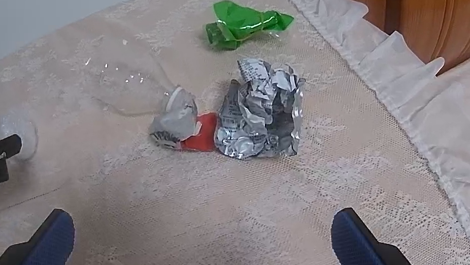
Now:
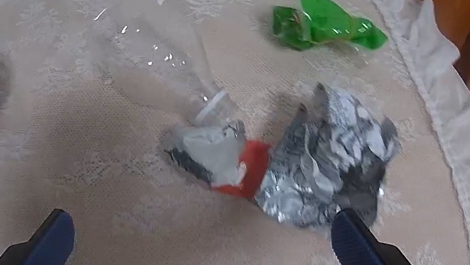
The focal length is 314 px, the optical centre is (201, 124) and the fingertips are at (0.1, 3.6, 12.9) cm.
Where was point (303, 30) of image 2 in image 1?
[224, 33]
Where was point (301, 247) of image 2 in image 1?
[260, 171]
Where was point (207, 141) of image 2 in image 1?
[175, 118]
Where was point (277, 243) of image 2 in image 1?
[242, 173]
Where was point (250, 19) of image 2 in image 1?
[193, 40]
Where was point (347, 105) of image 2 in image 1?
[258, 66]
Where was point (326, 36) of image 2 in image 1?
[246, 32]
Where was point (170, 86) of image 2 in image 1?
[147, 98]
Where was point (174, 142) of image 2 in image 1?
[155, 126]
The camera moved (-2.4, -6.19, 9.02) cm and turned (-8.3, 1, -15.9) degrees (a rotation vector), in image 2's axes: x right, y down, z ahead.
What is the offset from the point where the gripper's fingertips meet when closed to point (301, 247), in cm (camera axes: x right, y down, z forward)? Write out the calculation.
Same point in image 1: (260, 171)
Lens distortion: too large to triangulate
Depth ≈ 17.9 cm
Right of the camera ≈ 6.3 cm
Down from the camera ≈ 7.7 cm
From the fingertips = (right, down, depth) - fingertips = (6.3, 7.7, 17.9) - (0.1, 3.6, 12.9) = (6.2, 4.1, 5.0) cm
Between the fingers? no
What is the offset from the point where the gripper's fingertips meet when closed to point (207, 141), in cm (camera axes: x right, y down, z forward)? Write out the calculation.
Same point in image 1: (175, 118)
Lens distortion: small
Corrected for the turn = (175, 118) rotated by (8.3, -1, 15.9) degrees = (178, 65)
Shift in y = 65 - 141 = -76 px
Pixels from centre = 65 - 124 = -59 px
Depth = (focal length · move down - pixels from centre · move ahead) / shift = (314 · (-6.19) - (-59) · 9.02) / (-76) = (-1943.66 - (-532.18)) / (-76) = -1411.48 / (-76) = 18.6 cm
Right of the camera = (x - centre x) · depth / focal length = (207 - 201) · 18.6 / 314 = 0.4 cm
Down from the camera = (y - centre y) · depth / focal length = (141 - 124) · 18.6 / 314 = 1.0 cm
From the fingertips = (right, down, depth) - fingertips = (0.4, 1.0, 18.6) - (0.1, 3.6, 12.9) = (0.3, -2.6, 5.7) cm
Between the fingers? no
